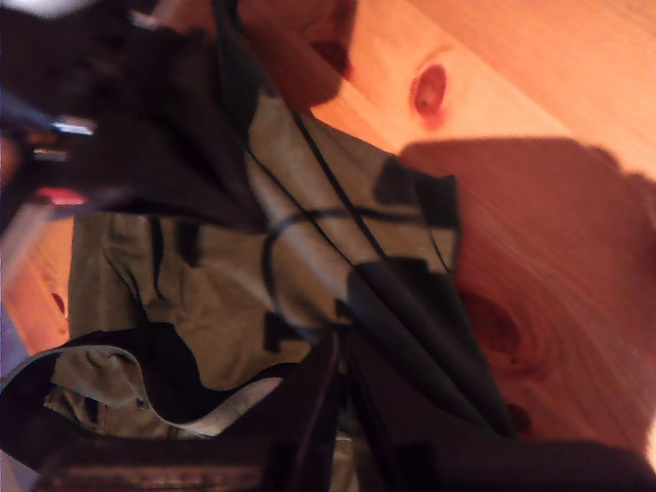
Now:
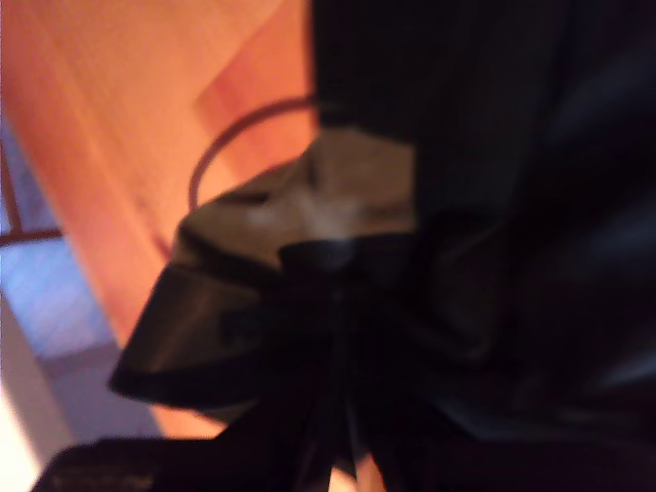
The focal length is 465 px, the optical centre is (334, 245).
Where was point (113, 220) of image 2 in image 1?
[30, 287]
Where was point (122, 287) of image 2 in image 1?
[34, 325]
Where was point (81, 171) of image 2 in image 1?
[15, 264]
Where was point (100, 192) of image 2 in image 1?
[24, 273]
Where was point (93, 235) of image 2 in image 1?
[19, 298]
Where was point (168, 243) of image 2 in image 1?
[58, 292]
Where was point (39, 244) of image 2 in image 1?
out of view
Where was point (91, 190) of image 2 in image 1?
[20, 273]
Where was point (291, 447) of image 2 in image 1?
on the gripper
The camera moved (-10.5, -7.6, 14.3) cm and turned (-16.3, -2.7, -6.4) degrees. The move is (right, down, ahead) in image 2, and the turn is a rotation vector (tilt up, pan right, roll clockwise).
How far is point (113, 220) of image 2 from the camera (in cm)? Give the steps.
In image 1: (30, 287)
Lens distortion: small
With the camera's turn undone = (30, 287) rotated by (16.3, 2.7, 6.4) degrees = (58, 121)
Disparity in y = 121 - 220 = -99 px
Pixels from centre = 121 - 245 = -124 px
Depth = (focal length * move down - pixels from centre * move ahead) / disparity = (465 * (-7.6) - (-124) * 14.3) / (-99) = (-3534 - (-1773.2)) / (-99) = -1760.8 / (-99) = 17.8 cm
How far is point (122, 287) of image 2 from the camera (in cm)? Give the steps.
In image 1: (34, 325)
Lens distortion: small
With the camera's turn undone = (34, 325) rotated by (16.3, 2.7, 6.4) degrees = (64, 160)
Disparity in y = 160 - 287 = -127 px
Pixels from centre = 160 - 245 = -85 px
Depth = (focal length * move down - pixels from centre * move ahead) / disparity = (465 * (-7.6) - (-85) * 14.3) / (-127) = (-3534 - (-1215.5)) / (-127) = -2318.5 / (-127) = 18.3 cm
